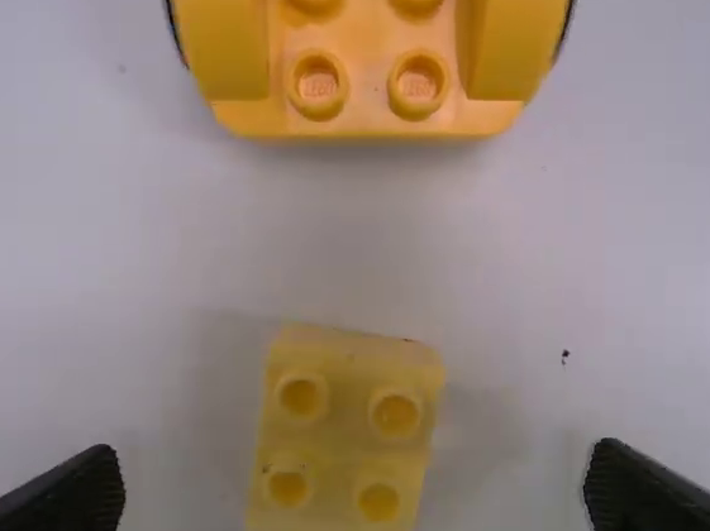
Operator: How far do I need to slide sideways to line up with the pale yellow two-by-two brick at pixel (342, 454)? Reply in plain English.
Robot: Estimate: 0.002 m to the left.
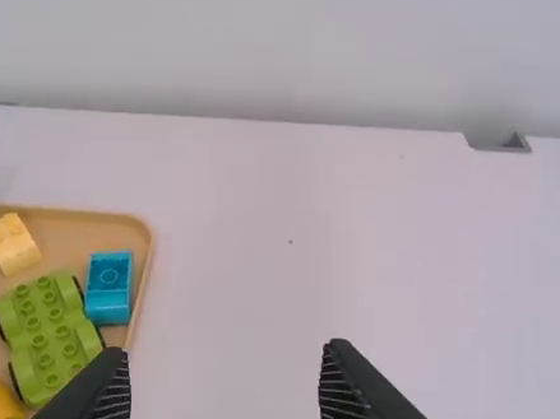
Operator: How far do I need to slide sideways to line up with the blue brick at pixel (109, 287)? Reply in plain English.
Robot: Estimate: 0.086 m to the left.
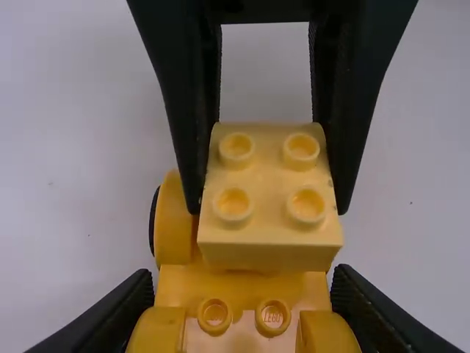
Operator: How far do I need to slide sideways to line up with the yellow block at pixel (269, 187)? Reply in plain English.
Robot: Estimate: 0.007 m to the right.
